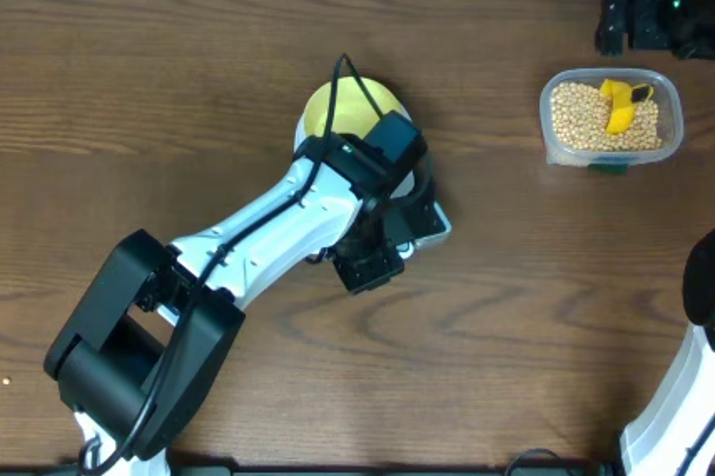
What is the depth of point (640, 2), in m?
0.736
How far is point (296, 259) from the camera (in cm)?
58.1
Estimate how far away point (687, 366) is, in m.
0.592
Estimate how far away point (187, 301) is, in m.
0.491
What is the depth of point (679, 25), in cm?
70.2
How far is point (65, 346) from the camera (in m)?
0.486
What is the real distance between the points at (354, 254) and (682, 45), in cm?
37.3
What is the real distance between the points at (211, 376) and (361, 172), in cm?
21.8
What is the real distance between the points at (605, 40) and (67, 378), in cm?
59.5
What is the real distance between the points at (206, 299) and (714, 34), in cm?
52.8
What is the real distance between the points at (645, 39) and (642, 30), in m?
0.009
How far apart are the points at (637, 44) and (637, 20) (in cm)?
2.3
